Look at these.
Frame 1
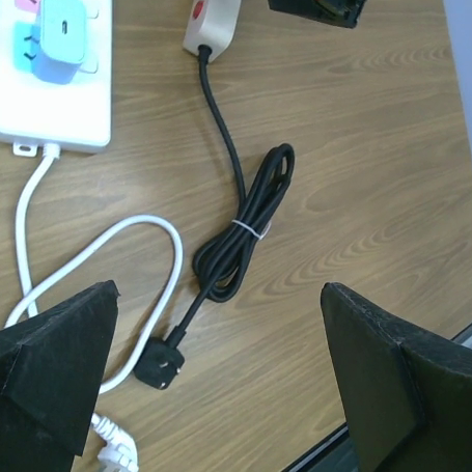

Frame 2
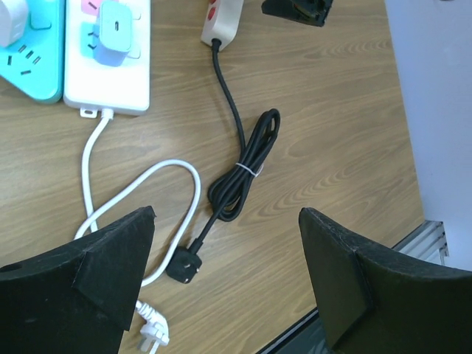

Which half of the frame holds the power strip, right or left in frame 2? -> Left.
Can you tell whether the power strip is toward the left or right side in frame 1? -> Left.
